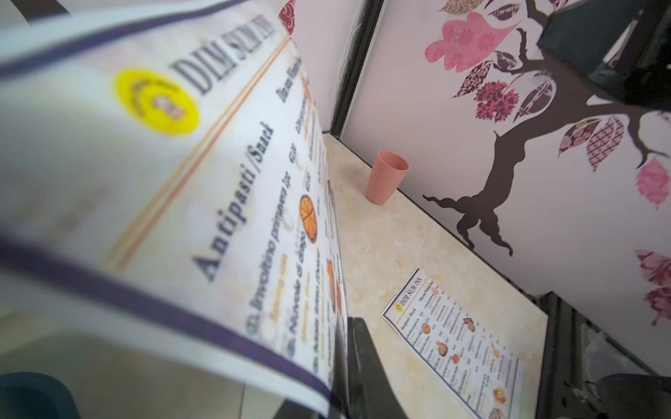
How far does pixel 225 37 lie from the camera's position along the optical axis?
0.227 feet

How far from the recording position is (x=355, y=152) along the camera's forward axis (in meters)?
0.821

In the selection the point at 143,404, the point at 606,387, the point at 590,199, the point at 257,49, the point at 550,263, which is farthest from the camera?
the point at 550,263

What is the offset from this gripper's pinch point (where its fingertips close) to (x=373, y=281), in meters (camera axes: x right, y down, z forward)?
(0.061, 0.081, 0.312)

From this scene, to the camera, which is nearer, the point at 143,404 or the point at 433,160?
the point at 143,404

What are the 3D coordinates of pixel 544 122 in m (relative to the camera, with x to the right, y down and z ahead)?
(0.419, -0.149, 0.474)

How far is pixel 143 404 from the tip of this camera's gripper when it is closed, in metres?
0.257

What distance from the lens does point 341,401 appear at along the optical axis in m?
0.065

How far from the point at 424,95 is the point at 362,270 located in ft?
1.525

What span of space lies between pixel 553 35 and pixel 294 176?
0.152m

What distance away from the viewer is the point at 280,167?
0.071m

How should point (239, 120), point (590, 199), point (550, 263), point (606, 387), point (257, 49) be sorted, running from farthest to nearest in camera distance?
point (550, 263)
point (590, 199)
point (606, 387)
point (257, 49)
point (239, 120)

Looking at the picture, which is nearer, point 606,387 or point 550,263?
point 606,387

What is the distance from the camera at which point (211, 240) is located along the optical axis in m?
0.047

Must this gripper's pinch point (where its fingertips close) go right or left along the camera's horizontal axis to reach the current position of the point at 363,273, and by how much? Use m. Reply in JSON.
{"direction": "right", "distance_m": 0.045}

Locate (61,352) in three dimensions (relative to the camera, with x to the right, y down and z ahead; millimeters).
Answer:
(-269, 138, 227)

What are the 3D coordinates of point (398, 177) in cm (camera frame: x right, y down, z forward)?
(13.4, -4.8, 51.5)

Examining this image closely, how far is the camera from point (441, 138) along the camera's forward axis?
2.026 ft

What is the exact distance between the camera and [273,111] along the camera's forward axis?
0.252 ft

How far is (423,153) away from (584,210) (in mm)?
349

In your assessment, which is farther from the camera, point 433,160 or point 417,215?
point 433,160

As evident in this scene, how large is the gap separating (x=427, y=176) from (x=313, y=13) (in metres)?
0.489

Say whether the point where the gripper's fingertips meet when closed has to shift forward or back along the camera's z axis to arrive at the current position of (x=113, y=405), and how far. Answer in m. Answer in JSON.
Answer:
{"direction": "forward", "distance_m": 0.119}

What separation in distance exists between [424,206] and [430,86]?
30.6cm

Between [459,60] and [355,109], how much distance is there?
1.057 feet

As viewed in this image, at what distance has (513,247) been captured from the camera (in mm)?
573

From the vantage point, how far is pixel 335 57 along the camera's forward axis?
2.263 ft
